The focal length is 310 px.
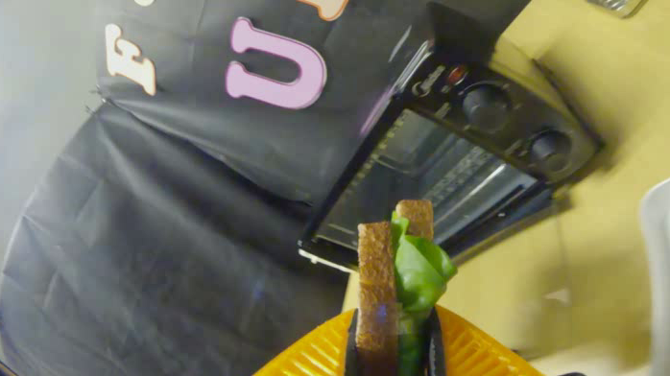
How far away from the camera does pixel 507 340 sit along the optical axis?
23.8 cm

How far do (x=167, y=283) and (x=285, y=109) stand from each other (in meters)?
0.793

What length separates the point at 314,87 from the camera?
31.56 inches

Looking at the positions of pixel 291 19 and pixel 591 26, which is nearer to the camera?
pixel 591 26

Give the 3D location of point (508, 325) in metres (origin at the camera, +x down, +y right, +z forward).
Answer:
(0.161, 0.166, 0.251)

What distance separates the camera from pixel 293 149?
102.0 cm

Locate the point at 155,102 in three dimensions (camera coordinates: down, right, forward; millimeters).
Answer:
(-367, -710, 1025)

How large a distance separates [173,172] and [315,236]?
3.070 feet

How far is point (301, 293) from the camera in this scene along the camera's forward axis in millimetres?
1012

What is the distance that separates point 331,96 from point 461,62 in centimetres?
67.0

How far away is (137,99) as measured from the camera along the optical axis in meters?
1.040

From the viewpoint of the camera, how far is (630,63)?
0.211 meters

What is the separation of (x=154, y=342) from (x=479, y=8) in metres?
1.479

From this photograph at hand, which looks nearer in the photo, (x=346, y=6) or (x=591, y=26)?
(x=591, y=26)

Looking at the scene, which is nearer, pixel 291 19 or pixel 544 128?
pixel 544 128

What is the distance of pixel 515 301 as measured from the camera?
26.2cm

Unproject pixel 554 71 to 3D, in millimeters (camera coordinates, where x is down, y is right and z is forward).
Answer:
(-211, 325, 363)

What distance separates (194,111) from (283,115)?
0.365m

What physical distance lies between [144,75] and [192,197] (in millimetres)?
554

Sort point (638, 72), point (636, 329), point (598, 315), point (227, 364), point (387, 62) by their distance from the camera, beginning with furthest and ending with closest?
point (227, 364) → point (387, 62) → point (638, 72) → point (598, 315) → point (636, 329)

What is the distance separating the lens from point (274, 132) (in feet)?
3.227

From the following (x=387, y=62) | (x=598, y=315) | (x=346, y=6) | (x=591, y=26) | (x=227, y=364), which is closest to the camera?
(x=598, y=315)

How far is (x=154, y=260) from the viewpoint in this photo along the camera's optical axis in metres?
0.987
